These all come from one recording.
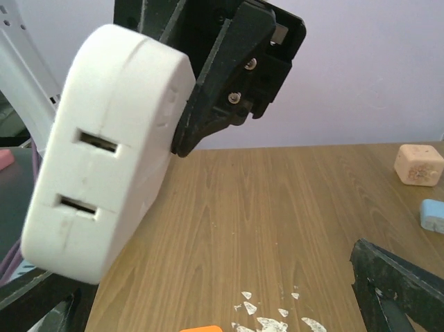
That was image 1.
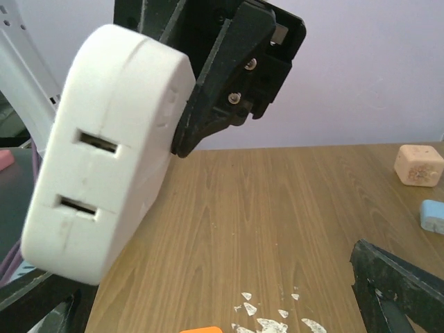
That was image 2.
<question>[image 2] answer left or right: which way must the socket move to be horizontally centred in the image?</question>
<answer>right</answer>
